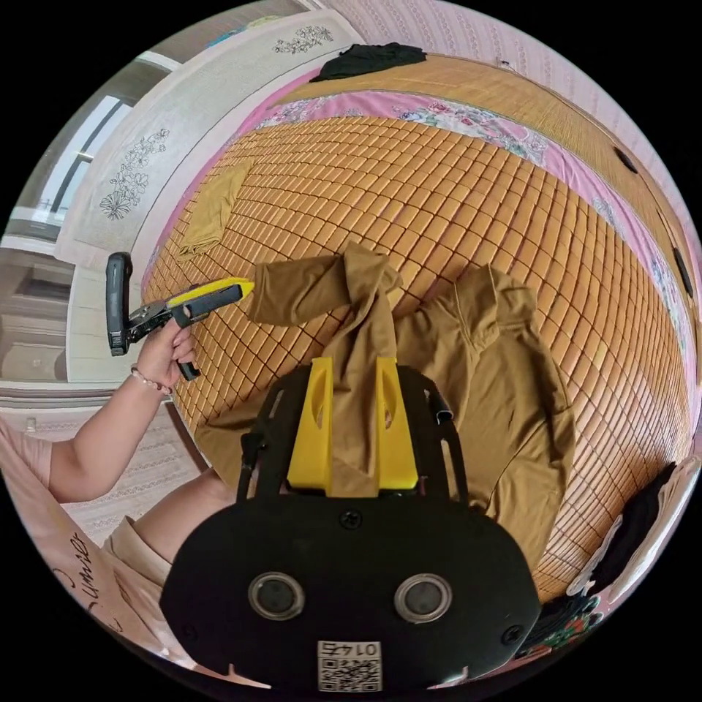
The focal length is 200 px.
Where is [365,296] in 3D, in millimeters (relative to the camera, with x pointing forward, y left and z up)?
(226, -16, 71)

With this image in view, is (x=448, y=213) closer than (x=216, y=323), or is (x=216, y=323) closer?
(x=448, y=213)

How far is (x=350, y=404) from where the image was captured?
23.0cm

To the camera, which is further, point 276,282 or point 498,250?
point 276,282

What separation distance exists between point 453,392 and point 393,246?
7.70 inches

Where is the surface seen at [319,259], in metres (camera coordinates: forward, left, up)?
(0.274, 0.047, 0.144)

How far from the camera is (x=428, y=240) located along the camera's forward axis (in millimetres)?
226

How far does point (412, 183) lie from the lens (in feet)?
0.768

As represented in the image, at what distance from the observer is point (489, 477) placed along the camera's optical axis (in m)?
0.183

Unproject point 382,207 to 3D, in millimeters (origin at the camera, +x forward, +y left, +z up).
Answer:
(249, -45, 222)

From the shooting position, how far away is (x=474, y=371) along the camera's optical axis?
0.195m

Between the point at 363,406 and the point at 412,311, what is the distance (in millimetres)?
124

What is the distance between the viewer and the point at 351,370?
22.7 cm

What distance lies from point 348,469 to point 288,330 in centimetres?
20.5

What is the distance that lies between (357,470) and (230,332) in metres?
0.308

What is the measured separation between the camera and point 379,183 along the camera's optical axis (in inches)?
9.91

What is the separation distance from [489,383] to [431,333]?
0.277ft

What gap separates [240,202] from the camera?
363 mm

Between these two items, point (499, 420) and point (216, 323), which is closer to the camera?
point (499, 420)

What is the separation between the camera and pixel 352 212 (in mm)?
266

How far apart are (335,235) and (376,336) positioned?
0.177 metres
